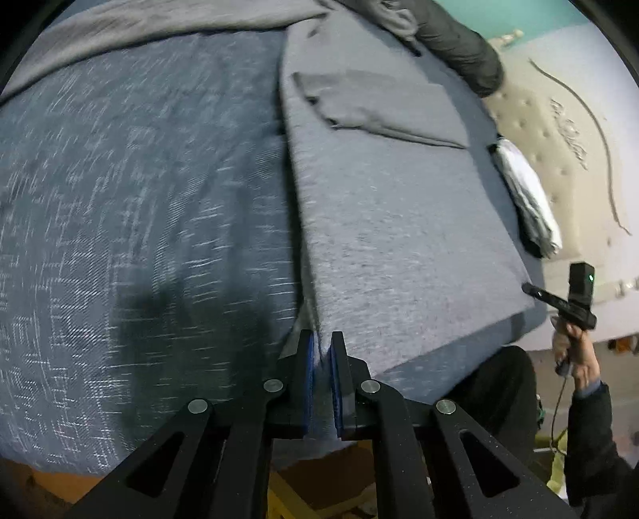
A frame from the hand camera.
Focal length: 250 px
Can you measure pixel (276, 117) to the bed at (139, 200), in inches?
approx 4.5 inches
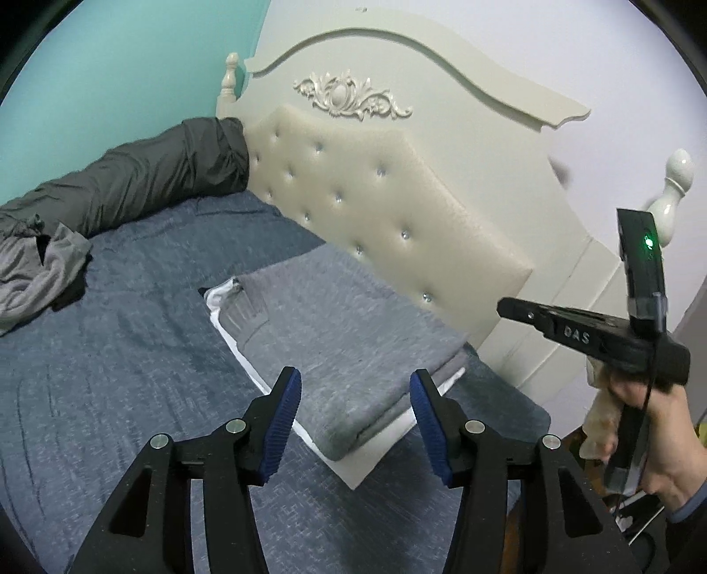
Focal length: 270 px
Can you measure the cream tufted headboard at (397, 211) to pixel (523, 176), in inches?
approx 10.0 inches
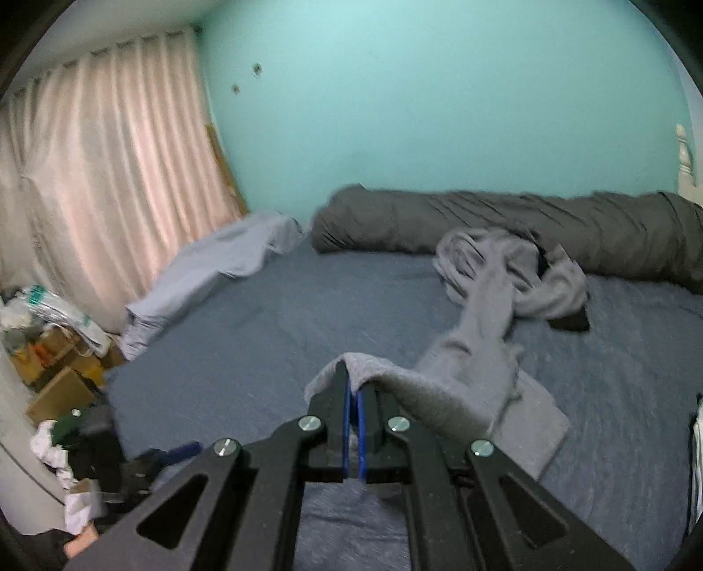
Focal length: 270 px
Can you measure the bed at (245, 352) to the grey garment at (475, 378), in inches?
approx 23.5 inches
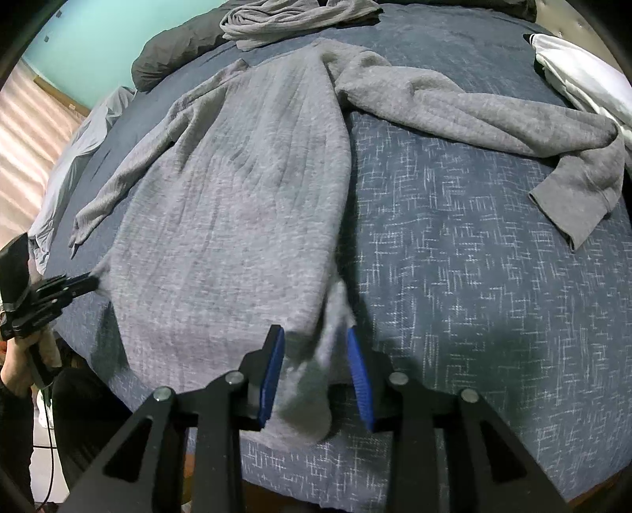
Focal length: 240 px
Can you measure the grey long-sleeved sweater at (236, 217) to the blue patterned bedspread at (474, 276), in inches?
approx 8.0 inches
